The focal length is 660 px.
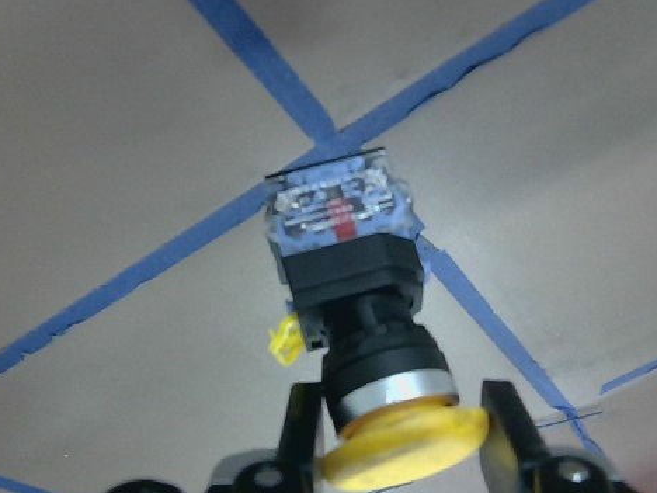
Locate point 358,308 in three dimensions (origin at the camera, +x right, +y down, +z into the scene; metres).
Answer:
(0.006, 0.013, 0.139)

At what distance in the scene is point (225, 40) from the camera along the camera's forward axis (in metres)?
0.18

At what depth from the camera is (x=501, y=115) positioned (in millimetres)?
217

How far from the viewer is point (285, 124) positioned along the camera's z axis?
0.21 metres

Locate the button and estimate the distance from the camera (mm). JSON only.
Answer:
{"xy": [358, 299], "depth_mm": 140}

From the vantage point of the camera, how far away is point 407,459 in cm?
13.2

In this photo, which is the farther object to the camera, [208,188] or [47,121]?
[208,188]

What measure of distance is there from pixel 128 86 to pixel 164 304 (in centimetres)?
9.8

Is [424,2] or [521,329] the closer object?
[424,2]

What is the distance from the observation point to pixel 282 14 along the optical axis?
0.18 m

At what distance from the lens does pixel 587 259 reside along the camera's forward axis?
284mm

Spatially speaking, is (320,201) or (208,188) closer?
(320,201)

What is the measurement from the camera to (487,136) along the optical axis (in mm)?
223

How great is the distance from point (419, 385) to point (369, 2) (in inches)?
4.27

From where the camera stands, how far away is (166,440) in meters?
0.34

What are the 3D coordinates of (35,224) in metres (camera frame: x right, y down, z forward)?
(-0.096, -0.007, 0.220)

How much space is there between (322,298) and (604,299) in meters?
0.22

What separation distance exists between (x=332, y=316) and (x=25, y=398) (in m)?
0.20
